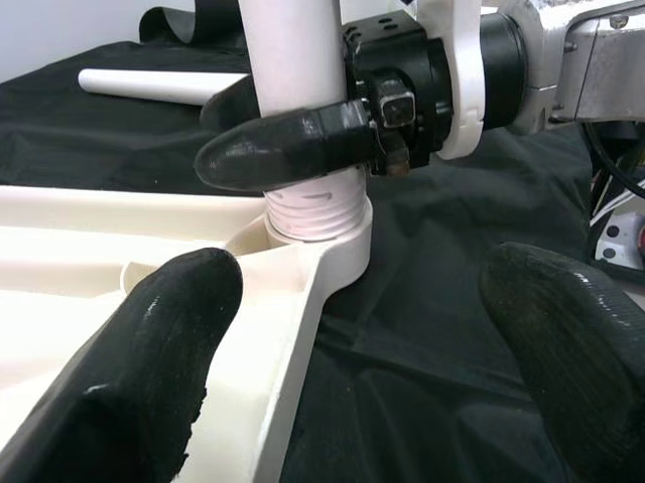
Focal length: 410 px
- nearer to lens (the spot at pixel [462, 129] / the round corner socket at [338, 257]): the spot at pixel [462, 129]
- measured distance the round corner socket at [338, 257] to the spot at pixel [497, 33]: 112 mm
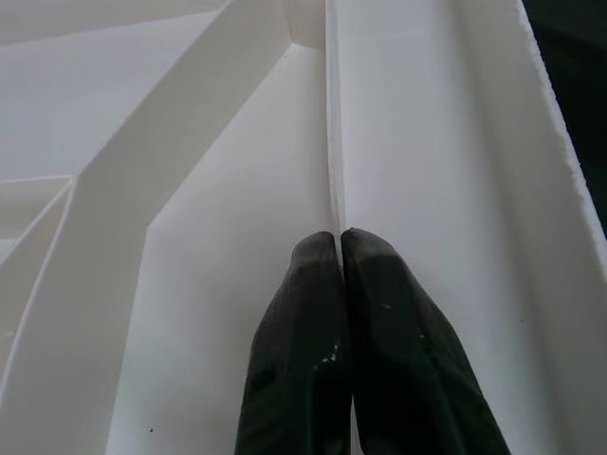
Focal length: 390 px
- nearer to lens (the spot at pixel [374, 155] / the spot at pixel [135, 405]): the spot at pixel [135, 405]
- measured distance the spot at pixel [374, 155] to the spot at pixel [135, 405]: 113 mm
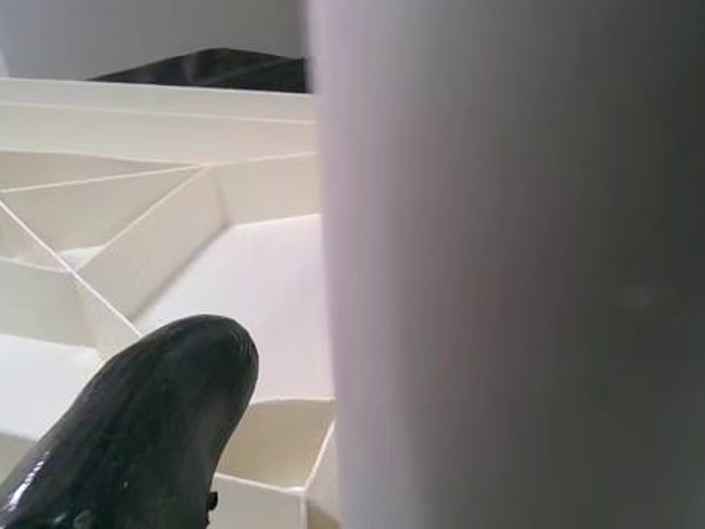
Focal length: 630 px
- measured distance the spot at pixel [564, 66] to the spot at pixel [581, 187]: 13 mm
